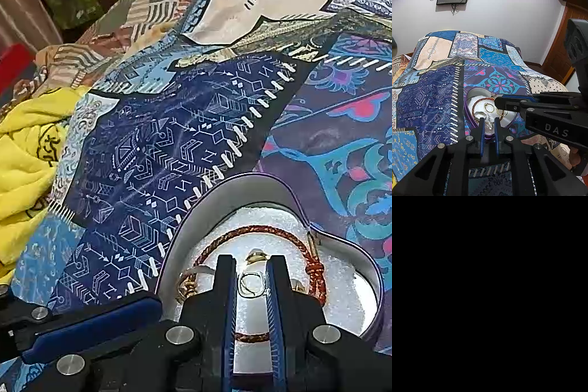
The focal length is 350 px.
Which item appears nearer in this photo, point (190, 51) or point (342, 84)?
point (342, 84)

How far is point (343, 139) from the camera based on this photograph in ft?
0.616

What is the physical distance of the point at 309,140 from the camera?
19.7 cm

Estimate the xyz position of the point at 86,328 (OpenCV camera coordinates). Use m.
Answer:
(-0.042, 0.049, 0.120)

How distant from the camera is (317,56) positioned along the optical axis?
24.0 cm

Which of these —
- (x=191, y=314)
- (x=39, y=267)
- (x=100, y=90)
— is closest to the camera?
(x=191, y=314)

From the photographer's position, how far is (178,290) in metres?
0.160

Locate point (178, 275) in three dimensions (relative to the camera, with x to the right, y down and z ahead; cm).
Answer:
(-0.9, 3.8, 16.4)

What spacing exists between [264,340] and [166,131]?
16.2cm

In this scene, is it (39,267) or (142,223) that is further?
(39,267)

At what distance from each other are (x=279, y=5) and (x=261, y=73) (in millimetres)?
255

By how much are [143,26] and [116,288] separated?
85.2cm

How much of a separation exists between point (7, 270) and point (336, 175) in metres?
0.414

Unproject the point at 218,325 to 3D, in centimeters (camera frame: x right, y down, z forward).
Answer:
(0.5, 3.3, 8.5)

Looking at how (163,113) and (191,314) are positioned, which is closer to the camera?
(191,314)

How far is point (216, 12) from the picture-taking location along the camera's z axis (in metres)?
0.438

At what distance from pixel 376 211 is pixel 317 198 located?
0.113 ft

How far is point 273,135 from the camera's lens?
0.688 ft

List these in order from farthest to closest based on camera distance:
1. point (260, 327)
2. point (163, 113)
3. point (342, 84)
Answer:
point (163, 113) → point (342, 84) → point (260, 327)

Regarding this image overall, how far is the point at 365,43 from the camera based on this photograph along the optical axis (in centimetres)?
23.3

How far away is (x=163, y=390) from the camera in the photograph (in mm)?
63

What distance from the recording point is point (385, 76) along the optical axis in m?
0.198

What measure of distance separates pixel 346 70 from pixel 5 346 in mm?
252
